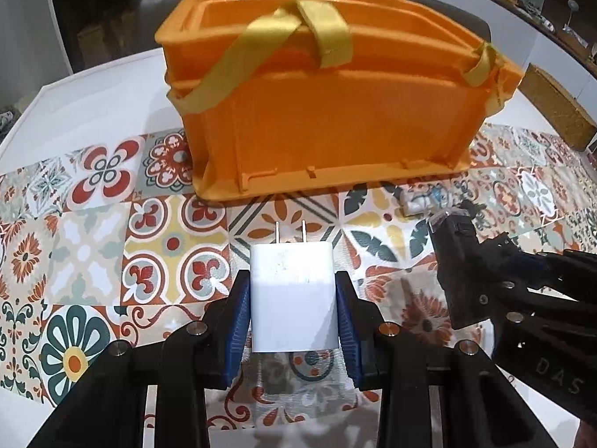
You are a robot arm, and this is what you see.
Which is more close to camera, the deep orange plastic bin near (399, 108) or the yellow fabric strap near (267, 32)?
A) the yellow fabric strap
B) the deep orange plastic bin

A

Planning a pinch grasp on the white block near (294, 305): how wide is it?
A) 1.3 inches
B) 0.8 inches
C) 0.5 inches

A

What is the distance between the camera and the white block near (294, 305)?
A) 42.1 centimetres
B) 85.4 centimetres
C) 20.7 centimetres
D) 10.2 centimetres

D

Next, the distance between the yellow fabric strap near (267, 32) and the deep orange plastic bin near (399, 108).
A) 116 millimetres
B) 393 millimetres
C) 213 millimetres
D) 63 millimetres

A

